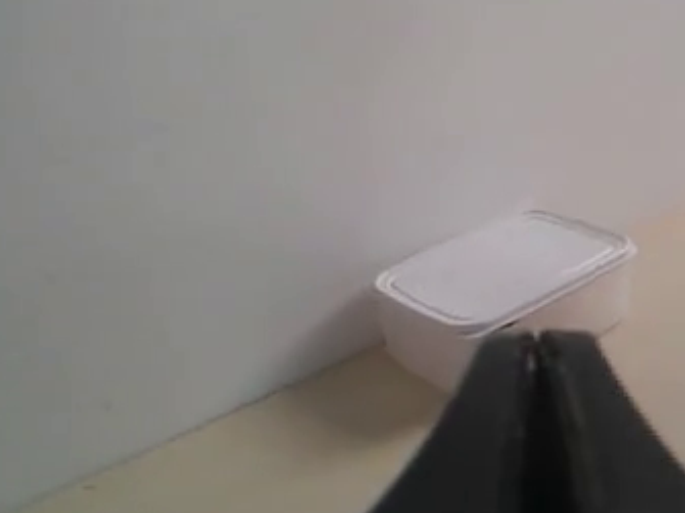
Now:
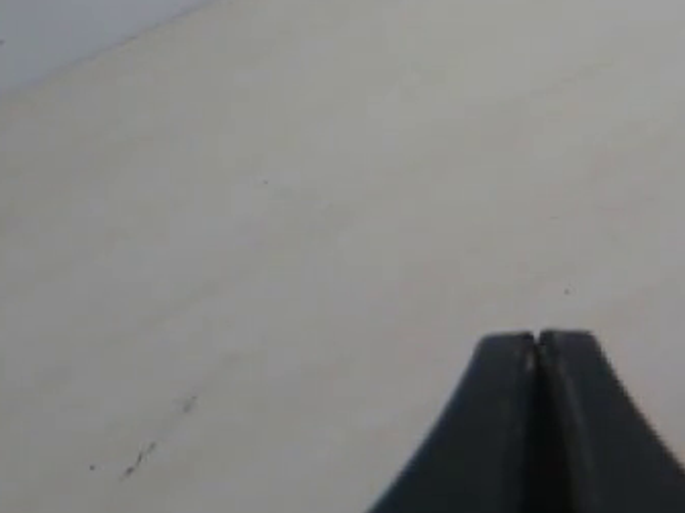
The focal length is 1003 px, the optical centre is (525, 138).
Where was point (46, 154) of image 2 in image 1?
out of view
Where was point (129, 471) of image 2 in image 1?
out of view
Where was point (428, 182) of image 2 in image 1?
out of view
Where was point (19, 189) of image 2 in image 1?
out of view
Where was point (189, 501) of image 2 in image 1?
out of view
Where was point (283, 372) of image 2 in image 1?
out of view
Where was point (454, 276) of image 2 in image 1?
out of view
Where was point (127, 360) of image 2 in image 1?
out of view
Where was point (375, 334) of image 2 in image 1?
out of view
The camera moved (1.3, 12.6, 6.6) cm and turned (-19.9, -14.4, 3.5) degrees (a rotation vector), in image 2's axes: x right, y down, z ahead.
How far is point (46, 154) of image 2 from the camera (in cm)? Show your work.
Same point in image 1: out of view, so can't triangulate
Depth: about 56.4 cm
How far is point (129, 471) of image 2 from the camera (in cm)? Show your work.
Same point in image 1: out of view, so can't triangulate
Depth: about 35.8 cm
